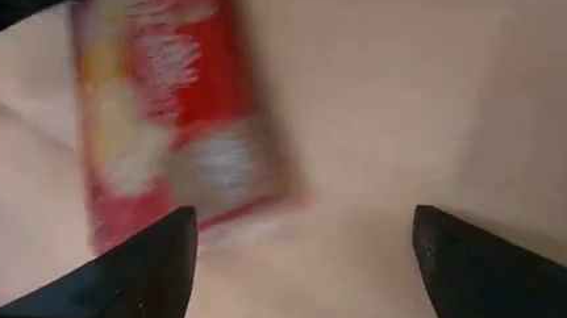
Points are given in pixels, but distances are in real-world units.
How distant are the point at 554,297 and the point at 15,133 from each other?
338 mm

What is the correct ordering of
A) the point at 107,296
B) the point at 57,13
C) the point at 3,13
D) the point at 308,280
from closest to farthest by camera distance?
the point at 107,296 → the point at 308,280 → the point at 3,13 → the point at 57,13

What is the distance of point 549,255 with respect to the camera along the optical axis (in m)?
0.097

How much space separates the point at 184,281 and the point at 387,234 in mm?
58

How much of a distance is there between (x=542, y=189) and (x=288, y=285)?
78 mm

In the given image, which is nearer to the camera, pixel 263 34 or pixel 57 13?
pixel 263 34

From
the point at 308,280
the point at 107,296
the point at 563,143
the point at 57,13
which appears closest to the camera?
the point at 107,296

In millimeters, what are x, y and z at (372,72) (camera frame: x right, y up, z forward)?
(27, 26, 130)

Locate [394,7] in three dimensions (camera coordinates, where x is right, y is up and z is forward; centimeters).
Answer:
(3.3, 4.6, 12.8)

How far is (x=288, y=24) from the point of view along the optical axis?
15.3 centimetres

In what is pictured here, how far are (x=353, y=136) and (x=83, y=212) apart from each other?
0.165m

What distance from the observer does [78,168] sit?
237mm

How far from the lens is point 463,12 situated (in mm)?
115

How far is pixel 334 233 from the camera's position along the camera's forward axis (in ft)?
0.432

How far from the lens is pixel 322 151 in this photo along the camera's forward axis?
138mm

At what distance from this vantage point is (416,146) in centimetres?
11.9

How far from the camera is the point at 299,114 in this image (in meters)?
0.145

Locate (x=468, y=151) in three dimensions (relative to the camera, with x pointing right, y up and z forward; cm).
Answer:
(4.8, 0.2, 11.1)

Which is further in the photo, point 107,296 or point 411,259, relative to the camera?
point 411,259

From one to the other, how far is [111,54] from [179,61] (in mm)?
48

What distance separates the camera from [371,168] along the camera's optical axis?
12.7 centimetres

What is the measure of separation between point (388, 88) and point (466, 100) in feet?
0.074
